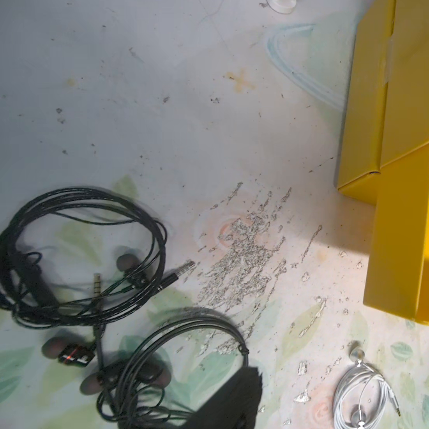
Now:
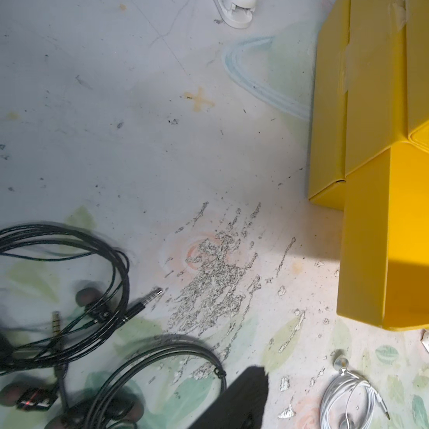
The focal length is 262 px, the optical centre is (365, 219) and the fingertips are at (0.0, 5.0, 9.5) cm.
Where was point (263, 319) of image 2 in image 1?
[286, 302]
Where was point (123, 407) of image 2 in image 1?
[153, 372]
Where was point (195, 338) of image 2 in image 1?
[222, 314]
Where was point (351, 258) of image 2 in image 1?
[381, 251]
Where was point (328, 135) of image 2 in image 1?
[363, 126]
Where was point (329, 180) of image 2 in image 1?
[361, 171]
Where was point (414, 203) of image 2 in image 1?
out of view
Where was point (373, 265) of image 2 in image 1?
[408, 259]
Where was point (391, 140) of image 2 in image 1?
out of view
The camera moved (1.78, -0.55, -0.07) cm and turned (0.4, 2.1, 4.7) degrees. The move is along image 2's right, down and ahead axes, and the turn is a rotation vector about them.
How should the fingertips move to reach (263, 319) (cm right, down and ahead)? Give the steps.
Match in image 1: (286, 302)
Lens distortion: small
Corrected for the turn = (286, 302) rotated by (-0.4, -2.1, -4.7) degrees = (282, 312)
Parallax in x = 282 - 263 = 19 px
Pixels from centre = 282 - 365 = -83 px
Depth = (focal length · move right - pixels from centre · move ahead) / parallax = (262 · 1.78 - (-83) · (-0.07)) / 19 = (466.36 - 5.81) / 19 = 460.55 / 19 = 24.2 cm
Right of the camera ≈ -9.4 cm
Down from the camera ≈ 8.5 cm
Offset = (right, down, depth) - fingertips = (-9.4, 8.5, 24.2) - (0.0, 5.0, 9.5) = (-9.4, 3.5, 14.7) cm
Would closing now pinch that exact spot? no
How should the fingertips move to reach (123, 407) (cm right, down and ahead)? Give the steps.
Match in image 1: (153, 372)
Lens distortion: small
Corrected for the turn = (153, 372) rotated by (-0.4, -2.1, -4.7) degrees = (150, 397)
Parallax in x = 150 - 123 = 27 px
Pixels from centre = 150 - 365 = -215 px
Depth = (focal length · move right - pixels from centre · move ahead) / parallax = (262 · 1.78 - (-215) · (-0.07)) / 27 = (466.36 - 15.05) / 27 = 451.31 / 27 = 16.7 cm
Right of the camera ≈ -15.5 cm
Down from the camera ≈ 11.2 cm
Offset = (right, down, depth) - fingertips = (-15.5, 11.2, 16.7) - (0.0, 5.0, 9.5) = (-15.5, 6.2, 7.2) cm
Would closing now pinch that exact spot? no
